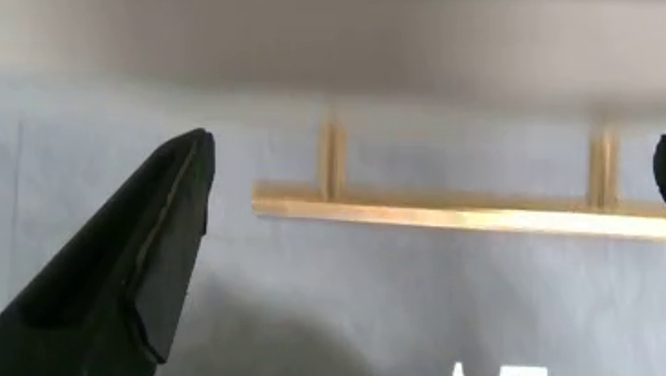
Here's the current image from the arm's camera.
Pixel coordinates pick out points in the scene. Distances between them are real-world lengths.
Straight-line distance, point 331,316 to point 535,340: 23.6 centimetres.
In the depth comparison of point 72,198 and point 570,294, the closer one is point 570,294.
The distance from the camera to point 210,314 is 73.3 centimetres.
distance from point 72,198 to point 99,190 is roughly 3.7 centimetres
